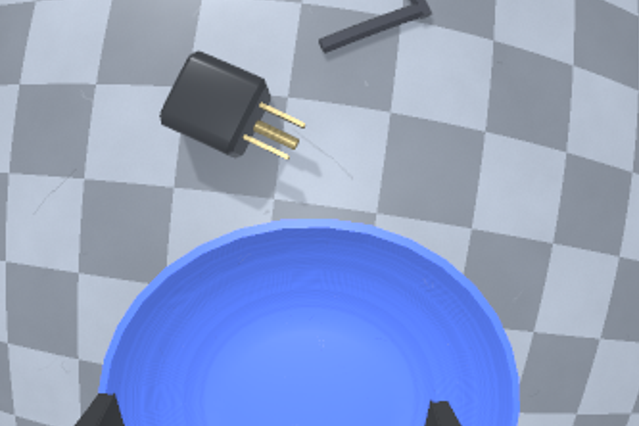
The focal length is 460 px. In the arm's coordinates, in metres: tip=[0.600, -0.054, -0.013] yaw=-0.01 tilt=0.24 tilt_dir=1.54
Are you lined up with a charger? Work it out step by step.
Charger: at (223, 108)
Spot straight below the gripper: (278, 358)
Gap right in the image: about -0.017 m
Gap up in the image: about 0.098 m
Image right, in the arm's axes = (cos(yaw), sin(yaw)) = (cos(-0.01), sin(-0.01)) = (1.000, -0.010)
Image up, in the arm's axes = (-sin(yaw), cos(yaw)) = (0.010, 1.000)
Move = gap right * image right + gap up * image up = -0.017 * (1.000, -0.010) + 0.098 * (0.010, 1.000) = (-0.016, 0.098) m
New position = tip + move = (0.600, -0.054) + (-0.016, 0.098) = (0.584, 0.044) m
Distance to move = sqrt((-0.016)^2 + 0.098^2) = 0.099 m
Lined up (within 0.02 m)? 0.099 >= 0.02, so no
